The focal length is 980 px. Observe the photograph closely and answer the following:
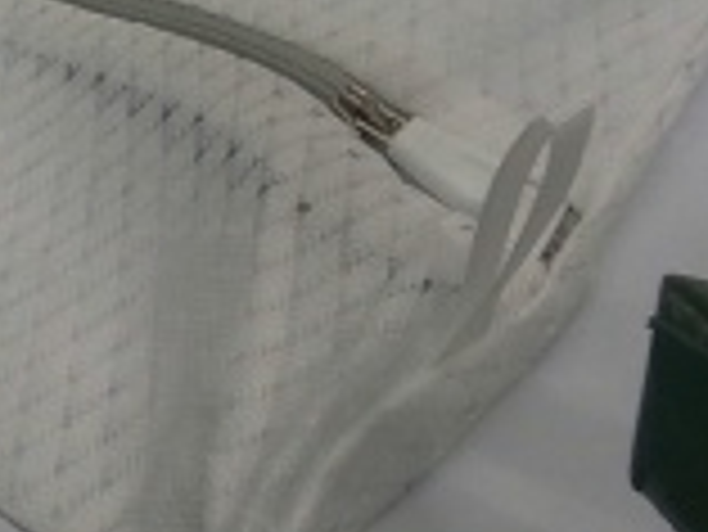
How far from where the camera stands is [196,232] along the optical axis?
0.161 m

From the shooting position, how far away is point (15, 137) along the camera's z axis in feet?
0.563

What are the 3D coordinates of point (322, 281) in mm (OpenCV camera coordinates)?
(-5, 3, 156)

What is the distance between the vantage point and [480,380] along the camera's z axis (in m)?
0.155

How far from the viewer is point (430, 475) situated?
0.150 meters

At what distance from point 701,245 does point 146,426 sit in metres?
0.091

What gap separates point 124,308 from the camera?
6.16 inches

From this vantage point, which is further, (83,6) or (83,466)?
(83,6)

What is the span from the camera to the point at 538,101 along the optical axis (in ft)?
0.587

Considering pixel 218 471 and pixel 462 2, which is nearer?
pixel 218 471

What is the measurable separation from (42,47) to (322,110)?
0.055 metres

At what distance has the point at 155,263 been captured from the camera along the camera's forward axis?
160 mm

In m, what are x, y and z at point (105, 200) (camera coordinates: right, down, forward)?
(-0.043, -0.011, 0.165)

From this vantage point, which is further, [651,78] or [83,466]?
[651,78]

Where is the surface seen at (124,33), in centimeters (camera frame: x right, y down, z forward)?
(-4.3, -4.3, 17.8)

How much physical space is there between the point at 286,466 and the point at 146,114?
0.068 m

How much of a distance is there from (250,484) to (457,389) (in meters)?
0.035

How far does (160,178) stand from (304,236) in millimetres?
28

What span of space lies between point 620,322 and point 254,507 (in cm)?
6.3

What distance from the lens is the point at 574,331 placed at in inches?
6.22

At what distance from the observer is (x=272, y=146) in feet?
0.546
